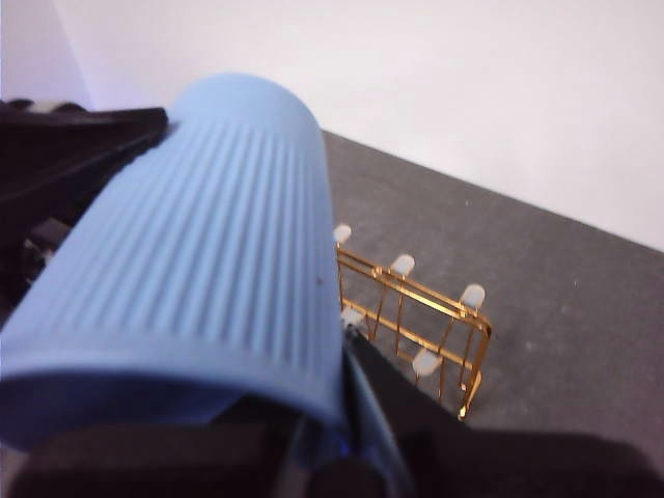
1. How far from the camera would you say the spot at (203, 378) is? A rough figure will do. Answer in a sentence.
Looking through the camera, the spot at (203, 378) is about 8cm away.
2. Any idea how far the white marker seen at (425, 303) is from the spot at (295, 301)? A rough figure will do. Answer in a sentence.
I'd need a view that shows the white marker, and this one doesn't.
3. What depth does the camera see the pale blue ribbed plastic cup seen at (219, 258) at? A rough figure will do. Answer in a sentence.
The estimated depth of the pale blue ribbed plastic cup seen at (219, 258) from the camera is 10cm.
